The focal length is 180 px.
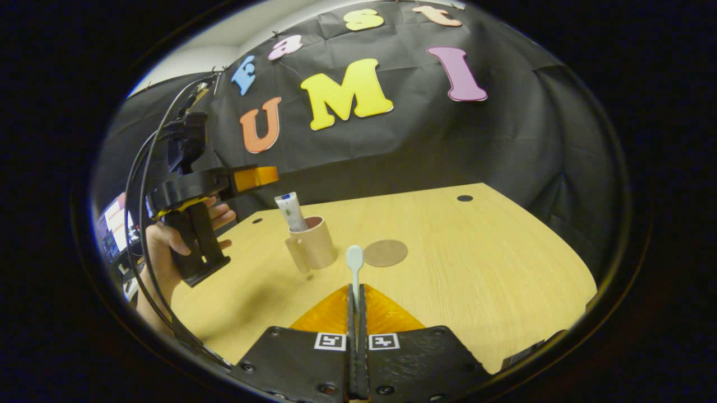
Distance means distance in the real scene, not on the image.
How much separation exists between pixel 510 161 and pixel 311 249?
29.37 inches

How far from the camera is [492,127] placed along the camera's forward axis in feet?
1.551

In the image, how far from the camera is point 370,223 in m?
0.490

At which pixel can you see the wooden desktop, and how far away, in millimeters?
[476, 263], 238 millimeters

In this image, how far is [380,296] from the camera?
118mm

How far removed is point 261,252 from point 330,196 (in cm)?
42.6

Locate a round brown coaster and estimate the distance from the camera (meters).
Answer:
[385,253], 0.336 meters

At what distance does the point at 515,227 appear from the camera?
28.4 cm

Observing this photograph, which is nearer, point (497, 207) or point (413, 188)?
point (497, 207)

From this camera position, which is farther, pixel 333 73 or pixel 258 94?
pixel 258 94

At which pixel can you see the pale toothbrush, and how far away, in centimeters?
(354, 263), 13.8 centimeters

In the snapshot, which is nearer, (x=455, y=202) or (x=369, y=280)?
(x=369, y=280)

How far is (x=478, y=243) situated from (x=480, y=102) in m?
0.581

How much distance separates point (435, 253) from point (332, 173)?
22.18 inches

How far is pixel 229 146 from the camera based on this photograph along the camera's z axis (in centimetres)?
84.7

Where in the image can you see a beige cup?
[315,242]

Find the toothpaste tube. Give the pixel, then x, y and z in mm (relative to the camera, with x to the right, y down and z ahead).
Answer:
(291, 211), at (-114, 9, 281)

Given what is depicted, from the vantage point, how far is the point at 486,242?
0.281 m

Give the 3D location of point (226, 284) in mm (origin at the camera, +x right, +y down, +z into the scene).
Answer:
(-323, 210, 305)

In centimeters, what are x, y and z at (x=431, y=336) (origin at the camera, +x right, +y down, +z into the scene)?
(3.4, 7.1, 6.1)

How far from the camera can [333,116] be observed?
0.654 meters

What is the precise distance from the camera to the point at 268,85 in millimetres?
665
